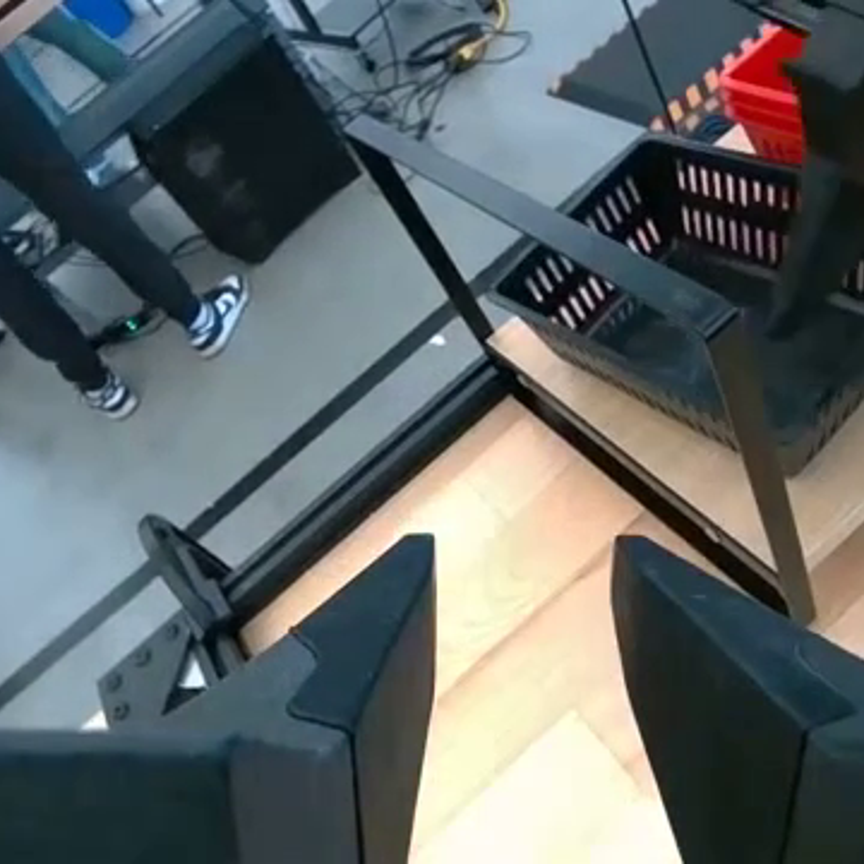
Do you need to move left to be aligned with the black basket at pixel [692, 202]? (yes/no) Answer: No.
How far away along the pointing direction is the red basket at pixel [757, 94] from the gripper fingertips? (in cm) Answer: 26.9 cm.
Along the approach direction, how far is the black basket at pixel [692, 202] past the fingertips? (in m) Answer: 0.296 m.
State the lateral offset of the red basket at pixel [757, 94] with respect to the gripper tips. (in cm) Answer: Right: 11.7 cm.
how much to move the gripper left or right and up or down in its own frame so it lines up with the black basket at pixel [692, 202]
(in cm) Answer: Right: 10.0 cm and up: 3.5 cm.
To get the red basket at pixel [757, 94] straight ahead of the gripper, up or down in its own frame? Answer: Up.
